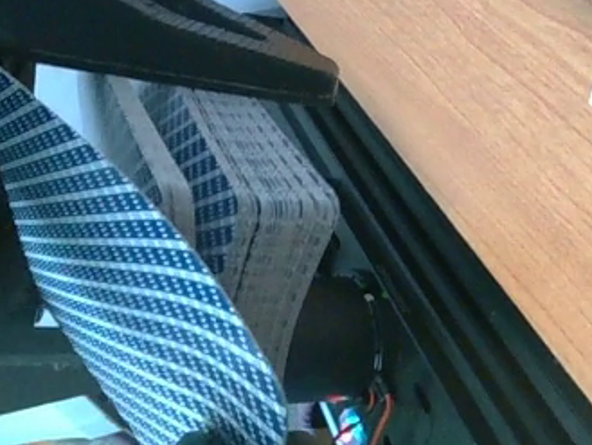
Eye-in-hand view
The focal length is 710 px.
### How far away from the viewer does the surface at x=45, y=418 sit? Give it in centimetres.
Estimated at 30.6 cm.

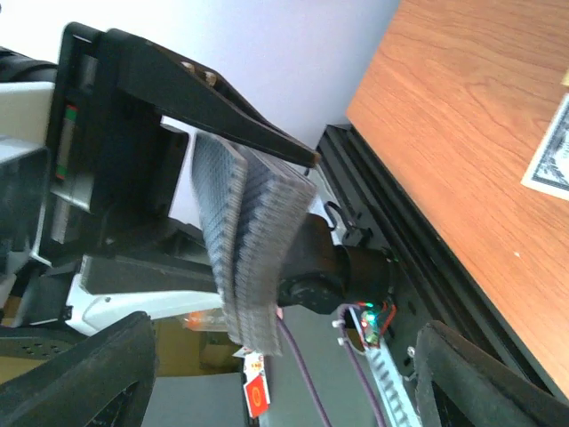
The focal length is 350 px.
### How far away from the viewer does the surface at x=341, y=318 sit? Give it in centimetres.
Estimated at 45.2 cm.

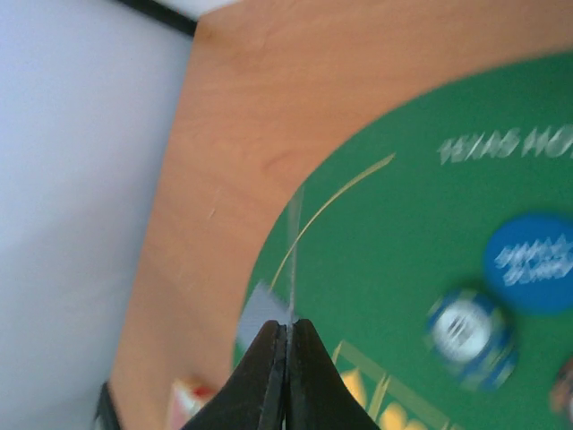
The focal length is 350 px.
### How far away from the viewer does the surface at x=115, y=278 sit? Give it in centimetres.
Estimated at 67.5 cm.

